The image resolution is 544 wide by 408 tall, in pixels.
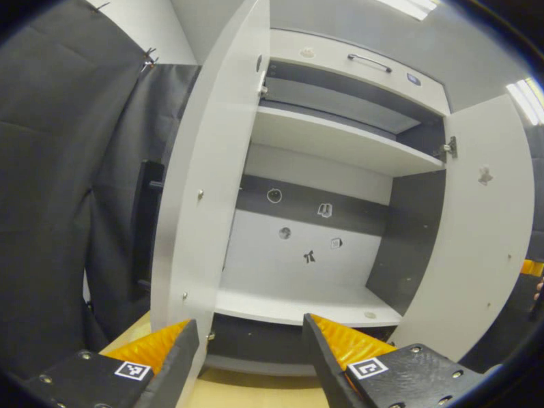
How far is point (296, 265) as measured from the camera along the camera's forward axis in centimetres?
69.4

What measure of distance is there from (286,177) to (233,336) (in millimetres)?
590

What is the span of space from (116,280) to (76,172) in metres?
0.57

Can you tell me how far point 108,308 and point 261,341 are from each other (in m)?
0.79

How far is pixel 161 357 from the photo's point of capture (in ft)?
0.25

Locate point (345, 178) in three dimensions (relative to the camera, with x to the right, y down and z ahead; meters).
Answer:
(0.247, -0.097, 0.696)

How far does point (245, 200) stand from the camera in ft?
2.25

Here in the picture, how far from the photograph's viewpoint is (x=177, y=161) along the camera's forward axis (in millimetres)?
127

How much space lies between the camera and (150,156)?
838 mm

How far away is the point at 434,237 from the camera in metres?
0.43

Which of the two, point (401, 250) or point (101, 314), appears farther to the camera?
point (101, 314)

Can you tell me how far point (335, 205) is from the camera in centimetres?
69.4

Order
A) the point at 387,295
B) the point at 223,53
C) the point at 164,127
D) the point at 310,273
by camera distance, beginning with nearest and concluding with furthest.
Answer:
the point at 223,53 → the point at 387,295 → the point at 310,273 → the point at 164,127

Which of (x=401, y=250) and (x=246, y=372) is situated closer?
(x=246, y=372)

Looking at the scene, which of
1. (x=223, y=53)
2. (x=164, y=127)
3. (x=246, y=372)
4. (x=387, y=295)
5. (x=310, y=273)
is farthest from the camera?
(x=164, y=127)

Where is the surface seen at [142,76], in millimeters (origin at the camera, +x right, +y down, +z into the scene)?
(-674, -807, 840)

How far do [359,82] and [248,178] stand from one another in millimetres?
464

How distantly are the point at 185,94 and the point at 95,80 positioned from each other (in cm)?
47.8

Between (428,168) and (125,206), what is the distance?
43.57 inches

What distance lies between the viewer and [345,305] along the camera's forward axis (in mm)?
519

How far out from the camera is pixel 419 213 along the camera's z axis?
0.52 m

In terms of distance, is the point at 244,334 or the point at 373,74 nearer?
the point at 373,74

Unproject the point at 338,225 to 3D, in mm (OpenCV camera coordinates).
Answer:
(222, 79, 695)
